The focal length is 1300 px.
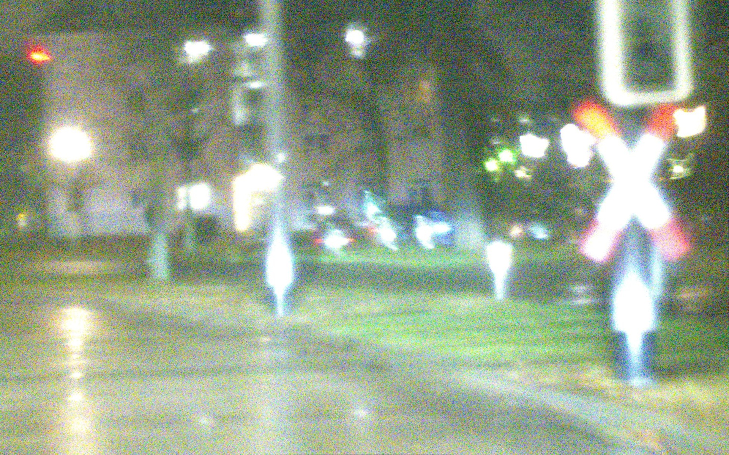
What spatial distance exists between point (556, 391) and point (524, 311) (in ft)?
26.1

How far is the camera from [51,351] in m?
14.2

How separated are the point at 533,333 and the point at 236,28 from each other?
983 cm

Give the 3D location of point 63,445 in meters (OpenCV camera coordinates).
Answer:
(-1.95, 1.45, 8.51)

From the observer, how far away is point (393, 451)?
321 inches

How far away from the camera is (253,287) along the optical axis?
24035 millimetres

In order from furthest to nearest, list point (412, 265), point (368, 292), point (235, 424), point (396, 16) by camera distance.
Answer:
point (412, 265)
point (396, 16)
point (368, 292)
point (235, 424)

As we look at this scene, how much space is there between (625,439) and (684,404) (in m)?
1.21

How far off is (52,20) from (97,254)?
1355 cm

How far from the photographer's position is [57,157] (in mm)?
73901

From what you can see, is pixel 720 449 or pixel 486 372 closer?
pixel 720 449

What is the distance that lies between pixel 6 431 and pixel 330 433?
7.60ft

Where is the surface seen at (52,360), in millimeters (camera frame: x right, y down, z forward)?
(-3136, 1386, 13192)

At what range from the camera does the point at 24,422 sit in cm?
944

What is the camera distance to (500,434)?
8581mm

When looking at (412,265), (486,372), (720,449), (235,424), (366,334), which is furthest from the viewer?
(412,265)

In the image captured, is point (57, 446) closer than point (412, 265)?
Yes

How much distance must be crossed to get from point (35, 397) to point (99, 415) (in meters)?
1.42

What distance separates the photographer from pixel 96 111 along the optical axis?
7385 centimetres

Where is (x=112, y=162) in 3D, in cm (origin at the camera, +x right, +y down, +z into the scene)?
(-1419, -345, 7400)

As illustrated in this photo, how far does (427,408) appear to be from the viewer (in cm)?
1026

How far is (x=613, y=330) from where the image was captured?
50.8 ft

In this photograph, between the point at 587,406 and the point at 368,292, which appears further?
the point at 368,292
